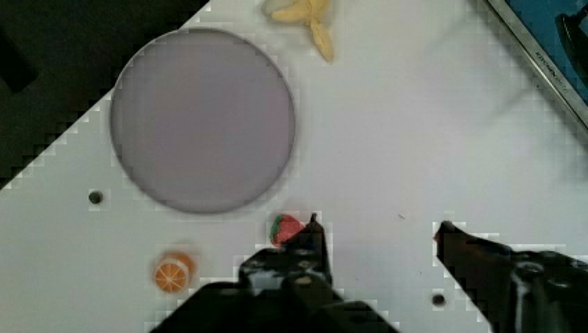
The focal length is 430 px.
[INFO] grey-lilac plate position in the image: (203, 120)
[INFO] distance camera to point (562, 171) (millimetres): 598
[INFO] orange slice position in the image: (172, 272)
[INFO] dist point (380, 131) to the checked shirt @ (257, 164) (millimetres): no checked shirt visible
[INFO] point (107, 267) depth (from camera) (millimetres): 571
